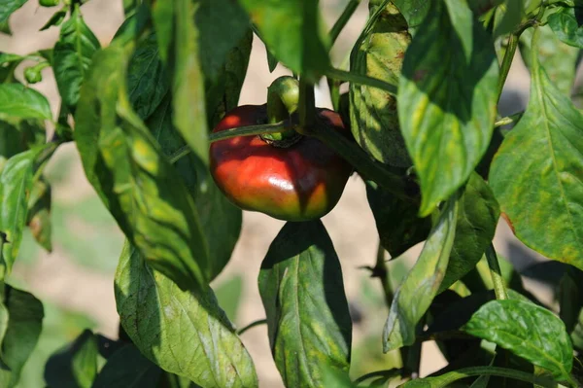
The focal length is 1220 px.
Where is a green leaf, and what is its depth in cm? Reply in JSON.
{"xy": [137, 176], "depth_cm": 48.6}
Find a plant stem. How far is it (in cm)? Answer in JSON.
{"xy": [234, 134], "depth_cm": 60.2}
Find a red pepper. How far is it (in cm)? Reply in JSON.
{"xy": [278, 169], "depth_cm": 63.9}
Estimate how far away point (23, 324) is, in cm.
79.5
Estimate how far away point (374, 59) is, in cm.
62.0
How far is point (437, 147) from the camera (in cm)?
49.9
